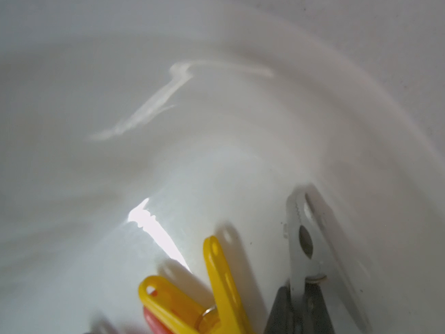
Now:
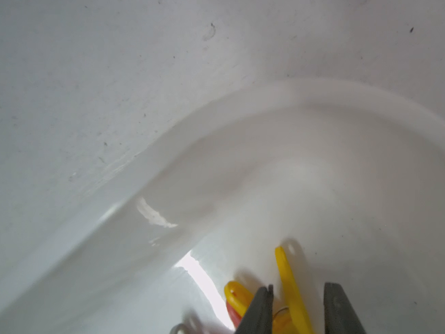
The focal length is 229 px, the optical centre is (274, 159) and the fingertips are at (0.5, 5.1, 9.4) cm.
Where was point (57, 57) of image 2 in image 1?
out of view
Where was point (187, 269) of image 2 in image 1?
[91, 268]
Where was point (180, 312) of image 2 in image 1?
[86, 319]
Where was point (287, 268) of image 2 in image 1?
[219, 260]
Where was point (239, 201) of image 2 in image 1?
[156, 185]
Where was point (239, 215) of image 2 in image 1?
[157, 202]
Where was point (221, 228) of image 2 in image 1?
[132, 218]
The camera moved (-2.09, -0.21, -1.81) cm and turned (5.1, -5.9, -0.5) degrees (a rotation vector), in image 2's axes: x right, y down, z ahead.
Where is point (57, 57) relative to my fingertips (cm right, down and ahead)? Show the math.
In image 1: out of view, so can't triangulate
Estimated depth ≈ 11.7 cm
Right of the camera ≈ -11.2 cm
Down from the camera ≈ -4.9 cm
Offset = (right, down, depth) − fingertips = (-11.2, -4.9, 11.7) − (0.5, 5.1, 9.4) = (-11.7, -10.0, 2.3) cm
Between the fingers? no
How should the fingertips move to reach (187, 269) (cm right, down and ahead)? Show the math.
In image 1: (91, 268)
Lens distortion: small
Without the rotation = (91, 268) rotated by (-5.1, 5.9, 0.5) degrees = (119, 283)
Parallax in x = 119 − 187 = -68 px
Pixels from centre = 119 − 274 = -155 px
Depth = (focal length × move right − pixels from centre × move ahead) ÷ parallax = (229 × (-2.09) − (-155) × (-1.81)) ÷ (-68) = (-478.61 − 280.55) ÷ (-68) = -759.16 ÷ (-68) = 11.2 cm
Right of the camera ≈ -4.3 cm
Down from the camera ≈ 5.1 cm
Offset = (right, down, depth) − fingertips = (-4.3, 5.1, 11.2) − (0.5, 5.1, 9.4) = (-4.8, 0.0, 1.8) cm
Between the fingers? no
